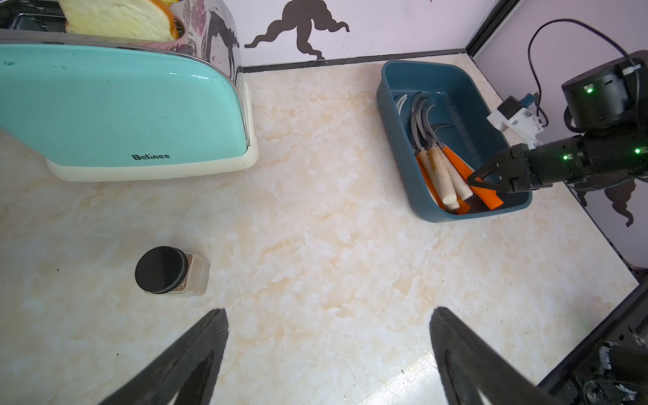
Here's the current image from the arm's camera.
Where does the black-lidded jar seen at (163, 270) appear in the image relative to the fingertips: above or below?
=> above
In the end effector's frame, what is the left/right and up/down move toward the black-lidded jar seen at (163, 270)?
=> 6.4 in to the left, then 3.0 in down
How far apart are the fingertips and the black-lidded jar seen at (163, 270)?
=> 8.2 in
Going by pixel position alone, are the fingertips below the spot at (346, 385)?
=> no
